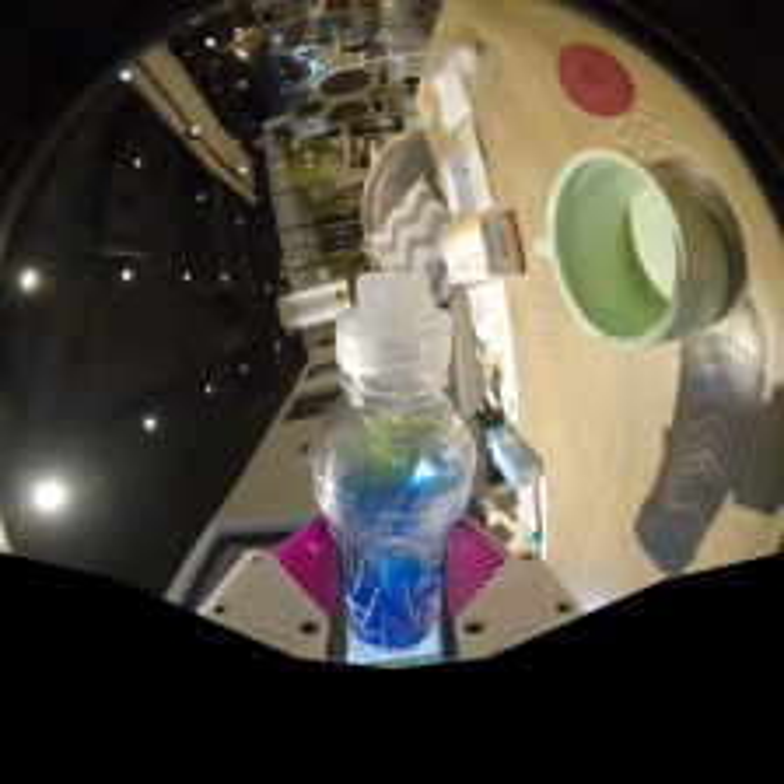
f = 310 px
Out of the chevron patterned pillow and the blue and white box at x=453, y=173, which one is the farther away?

the chevron patterned pillow

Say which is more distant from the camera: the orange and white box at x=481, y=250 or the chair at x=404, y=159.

the chair

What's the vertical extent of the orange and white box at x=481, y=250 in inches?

2.0in

